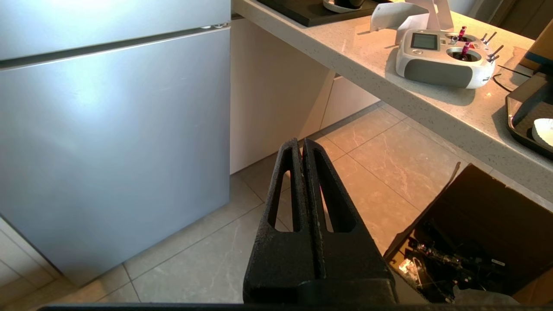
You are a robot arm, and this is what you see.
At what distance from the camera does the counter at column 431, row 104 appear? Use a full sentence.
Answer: The counter at column 431, row 104 lies at roughly 0.461 m from the camera.
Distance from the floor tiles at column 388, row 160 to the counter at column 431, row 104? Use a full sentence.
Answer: As the crow flies, the counter at column 431, row 104 to the floor tiles at column 388, row 160 is 1.193 m.
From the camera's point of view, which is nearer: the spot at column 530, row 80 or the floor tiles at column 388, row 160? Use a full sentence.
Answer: The nearer to the camera, of the spot at column 530, row 80 and the floor tiles at column 388, row 160, is the spot at column 530, row 80.
